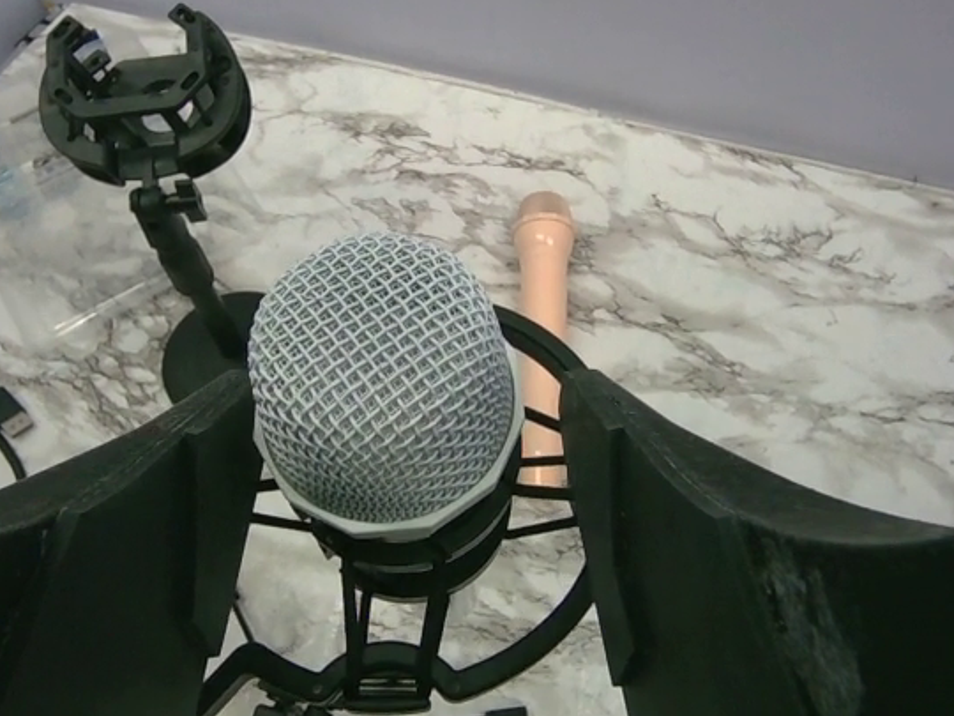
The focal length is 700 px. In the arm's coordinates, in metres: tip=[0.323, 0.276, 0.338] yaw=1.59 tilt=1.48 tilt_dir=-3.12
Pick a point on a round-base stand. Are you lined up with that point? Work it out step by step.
Round-base stand: pixel (195, 363)
Going straight down, the gripper lands at: (412, 389)
Error right in the image ≈ -0.173 m
Error up in the image ≈ 0.176 m
Image right, in the arm's axes = (cos(yaw), sin(yaw)) = (cos(1.59), sin(1.59)) = (-0.019, 1.000)
Image up, in the arm's axes = (-sin(yaw), cos(yaw)) = (-1.000, -0.019)
Move = error right × image right + error up × image up = -0.173 × (-0.019, 1.000) + 0.176 × (-1.000, -0.019) = (-0.173, -0.176) m
Target = tip + move = (0.323, 0.276) + (-0.173, -0.176) = (0.150, 0.100) m
Distance to move = √((-0.173)² + (-0.176)²) = 0.247 m
Lined up (within 0.02 m)? 0.247 ≥ 0.02, so no
